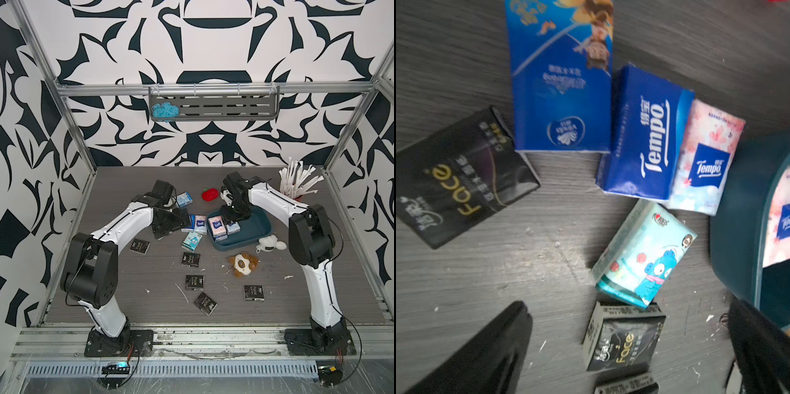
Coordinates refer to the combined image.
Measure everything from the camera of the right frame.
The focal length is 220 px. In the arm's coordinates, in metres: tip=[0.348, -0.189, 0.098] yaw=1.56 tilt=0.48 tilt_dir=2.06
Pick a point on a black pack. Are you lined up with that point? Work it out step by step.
Black pack: at (623, 336)
Going straight down, the gripper lands at: (579, 236)
Offset right in the picture ~ 0.026 m
Offset up in the picture ~ -0.078 m
Picture right, in the arm's axes = (cos(yaw), sin(yaw)) = (cos(1.56), sin(1.56)) = (0.011, 1.000)
Picture up, in the arm's axes = (-sin(yaw), cos(yaw)) = (-1.000, 0.011)
Move = offset right * picture right + offset up * picture up = 0.026 * (0.011, 1.000) + (-0.078) * (-1.000, 0.011) = (0.078, 0.025) m
Goal = tip + move = (0.348, -0.189) + (0.078, 0.025) = (0.426, -0.164) m
Length of the move = sqrt(0.078**2 + 0.025**2) = 0.082 m
Lined up (within 0.02 m)? 0.082 >= 0.02, so no
